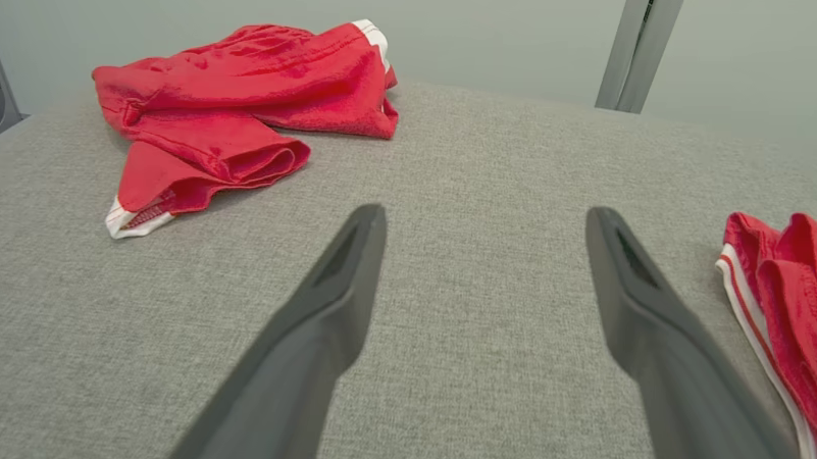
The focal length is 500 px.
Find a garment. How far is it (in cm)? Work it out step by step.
Location: (191, 102)
Edges: (130, 148), (394, 75)
Size in pixels = √((394 − 130)² + (148 − 75)²) = 274 px
Actual size ≈ 16.8 cm
Distance = focal length × actual size / size in pixels = 500 × 16.8 / 274 = 30.7 cm
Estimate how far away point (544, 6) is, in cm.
69.6
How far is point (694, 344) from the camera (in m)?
0.071
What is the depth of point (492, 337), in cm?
22.0
